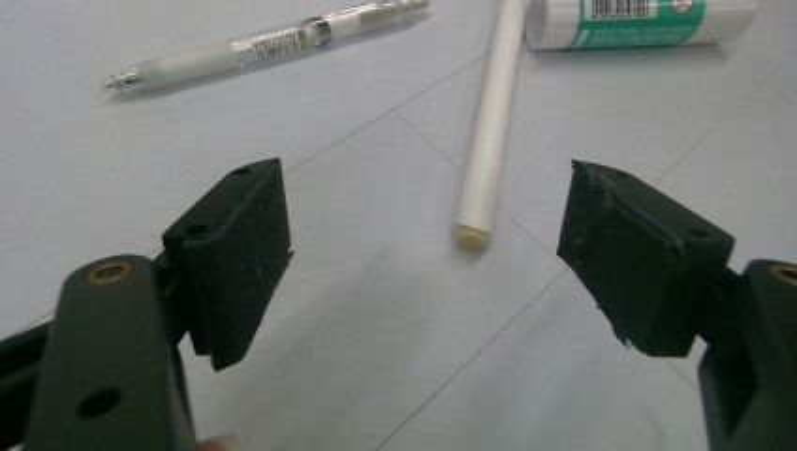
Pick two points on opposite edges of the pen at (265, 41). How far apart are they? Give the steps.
Actual size ≈ 1.3 cm
Edge pixels: (263, 30), (270, 59)
Size in pixels = √((270 - 263)² + (59 - 30)²) = 30 px
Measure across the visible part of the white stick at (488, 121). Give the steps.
Actual size ≈ 1.2 cm
Edge pixels: (477, 120), (506, 125)
Size in pixels = √((506 - 477)² + (125 - 120)²) = 29 px
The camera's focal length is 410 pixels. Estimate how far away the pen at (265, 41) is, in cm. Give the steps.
Distance from the camera = focal length × actual size / size in pixels = 410 × 1.3 / 30 = 17.8 cm
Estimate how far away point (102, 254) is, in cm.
13.4
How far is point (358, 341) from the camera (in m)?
0.12
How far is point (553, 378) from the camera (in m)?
0.12
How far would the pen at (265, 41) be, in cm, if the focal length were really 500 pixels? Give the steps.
Distance from the camera = focal length × actual size / size in pixels = 500 × 1.3 / 30 = 21.7 cm
